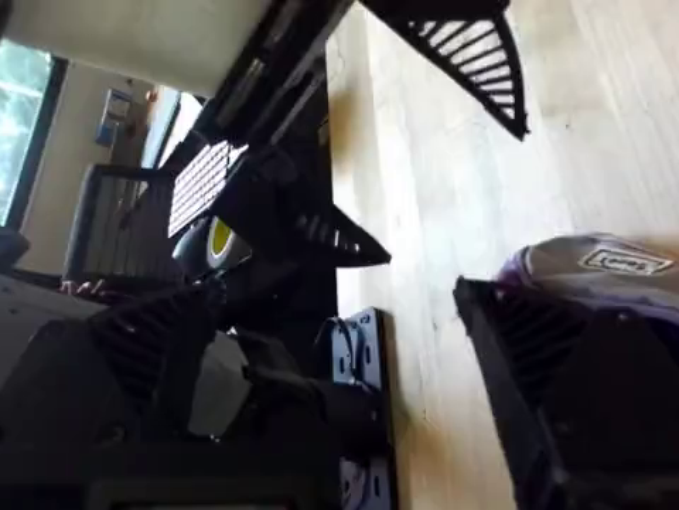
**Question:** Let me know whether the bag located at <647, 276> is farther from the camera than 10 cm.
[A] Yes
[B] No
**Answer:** [A]

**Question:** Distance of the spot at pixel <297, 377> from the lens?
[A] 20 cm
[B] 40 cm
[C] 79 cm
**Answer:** [B]

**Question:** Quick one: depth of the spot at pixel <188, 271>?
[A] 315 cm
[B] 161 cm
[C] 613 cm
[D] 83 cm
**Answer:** [D]

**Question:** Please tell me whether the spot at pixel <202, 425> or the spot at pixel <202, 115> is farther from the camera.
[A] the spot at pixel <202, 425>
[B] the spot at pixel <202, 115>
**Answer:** [A]

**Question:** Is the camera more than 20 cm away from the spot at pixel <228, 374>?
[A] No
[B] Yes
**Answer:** [B]

